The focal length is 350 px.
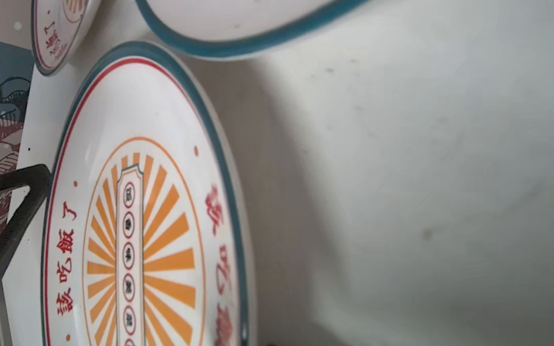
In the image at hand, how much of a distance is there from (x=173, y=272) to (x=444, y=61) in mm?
102

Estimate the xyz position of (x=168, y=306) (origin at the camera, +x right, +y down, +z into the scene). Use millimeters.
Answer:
(-42, 47, 126)

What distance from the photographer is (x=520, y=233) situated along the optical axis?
65mm

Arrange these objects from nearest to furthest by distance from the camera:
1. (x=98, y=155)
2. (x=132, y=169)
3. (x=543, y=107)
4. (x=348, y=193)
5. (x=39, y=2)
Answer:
(x=543, y=107) < (x=348, y=193) < (x=132, y=169) < (x=98, y=155) < (x=39, y=2)

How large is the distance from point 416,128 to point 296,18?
3.2 centimetres

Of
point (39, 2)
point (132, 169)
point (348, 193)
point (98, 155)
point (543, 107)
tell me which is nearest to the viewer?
point (543, 107)

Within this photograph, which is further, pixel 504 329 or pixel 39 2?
pixel 39 2

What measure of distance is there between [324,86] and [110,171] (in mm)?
121

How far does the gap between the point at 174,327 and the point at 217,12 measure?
0.103m

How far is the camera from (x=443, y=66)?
0.069 metres

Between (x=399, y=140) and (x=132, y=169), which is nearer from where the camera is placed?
(x=399, y=140)

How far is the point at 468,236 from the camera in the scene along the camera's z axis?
0.227 feet

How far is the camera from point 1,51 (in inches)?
13.55

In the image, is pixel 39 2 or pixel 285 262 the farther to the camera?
pixel 39 2

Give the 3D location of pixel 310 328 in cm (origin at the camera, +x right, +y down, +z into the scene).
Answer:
(0.7, 3.6, 9.0)

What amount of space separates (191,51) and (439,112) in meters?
0.067

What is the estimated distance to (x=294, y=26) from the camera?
75 mm

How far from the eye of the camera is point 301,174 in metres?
0.091

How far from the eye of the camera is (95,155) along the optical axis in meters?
0.170

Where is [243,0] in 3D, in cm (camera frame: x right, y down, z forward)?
(-1.0, -4.6, 9.8)

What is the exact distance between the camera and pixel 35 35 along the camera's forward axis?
0.250 metres

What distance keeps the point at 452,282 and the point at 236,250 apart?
0.150ft

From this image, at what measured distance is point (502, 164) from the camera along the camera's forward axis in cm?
6.6
